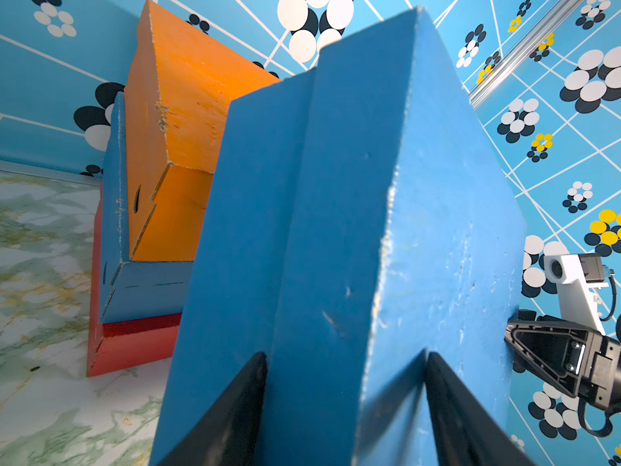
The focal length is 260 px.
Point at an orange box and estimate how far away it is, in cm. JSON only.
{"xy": [188, 76], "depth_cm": 25.4}
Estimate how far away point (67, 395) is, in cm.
32.2
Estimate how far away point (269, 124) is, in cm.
11.9
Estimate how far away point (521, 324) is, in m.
0.280
